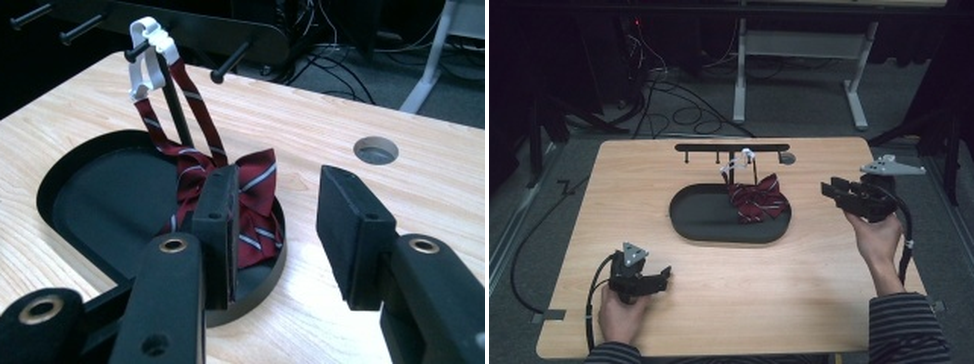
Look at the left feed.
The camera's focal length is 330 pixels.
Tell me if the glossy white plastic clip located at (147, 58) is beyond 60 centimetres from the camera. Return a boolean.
False
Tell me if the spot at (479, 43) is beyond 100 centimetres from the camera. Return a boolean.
True
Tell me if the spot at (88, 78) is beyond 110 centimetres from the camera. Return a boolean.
False
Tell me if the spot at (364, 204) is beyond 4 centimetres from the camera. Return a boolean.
True
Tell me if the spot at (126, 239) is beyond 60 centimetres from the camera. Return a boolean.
False
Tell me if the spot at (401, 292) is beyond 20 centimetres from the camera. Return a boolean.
False
